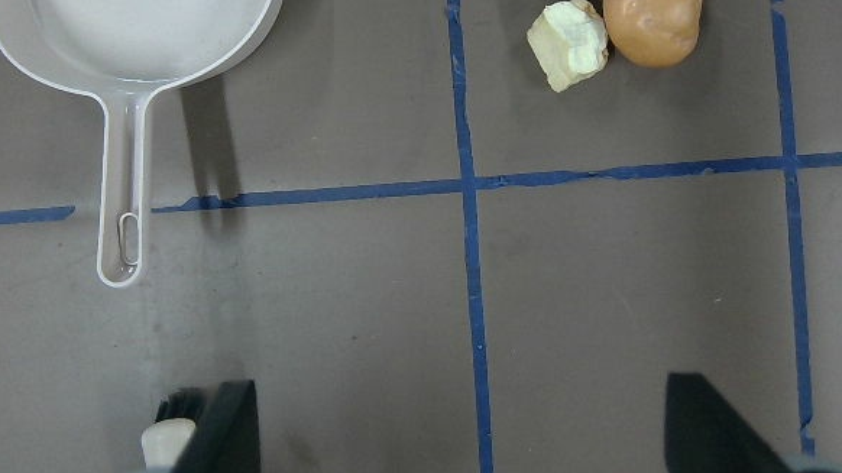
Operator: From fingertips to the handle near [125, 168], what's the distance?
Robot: around 36.7cm
